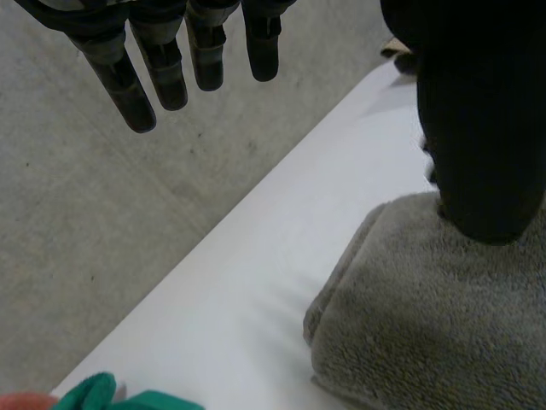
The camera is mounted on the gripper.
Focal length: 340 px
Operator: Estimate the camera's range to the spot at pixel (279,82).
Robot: That's 79.1 cm.
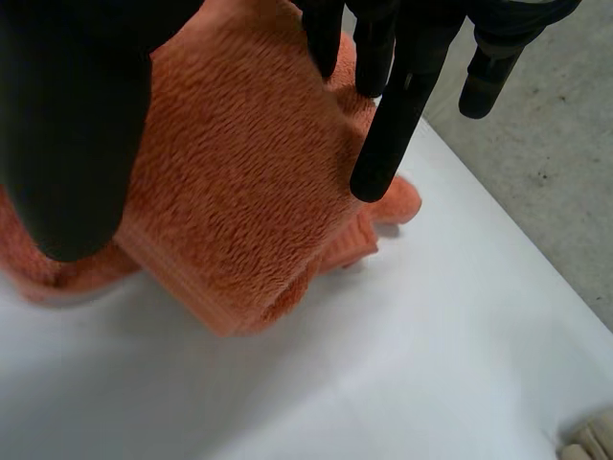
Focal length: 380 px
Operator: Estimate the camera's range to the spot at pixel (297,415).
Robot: That's 17.1 cm.
